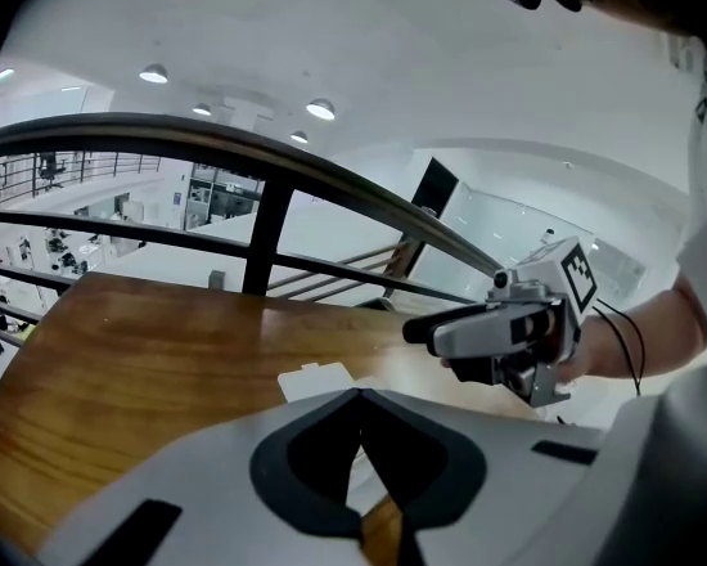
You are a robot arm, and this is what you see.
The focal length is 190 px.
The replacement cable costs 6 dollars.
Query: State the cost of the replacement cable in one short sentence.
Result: The replacement cable costs 6 dollars.
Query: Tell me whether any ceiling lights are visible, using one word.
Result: Yes
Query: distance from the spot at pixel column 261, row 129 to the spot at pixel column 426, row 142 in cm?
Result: Roughly 432.4 centimeters.
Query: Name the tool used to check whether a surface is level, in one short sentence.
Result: A spirit level is used to check whether a surface is level.
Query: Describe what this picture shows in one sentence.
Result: A wide-angle view from a gripper shows a brown wooden tabletop beside a dark railing, with a person's arm and another handheld gripper on the right and a bright white interior beyond.
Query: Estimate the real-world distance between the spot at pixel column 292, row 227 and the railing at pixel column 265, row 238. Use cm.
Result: They're about 160.2 centimeters apart.
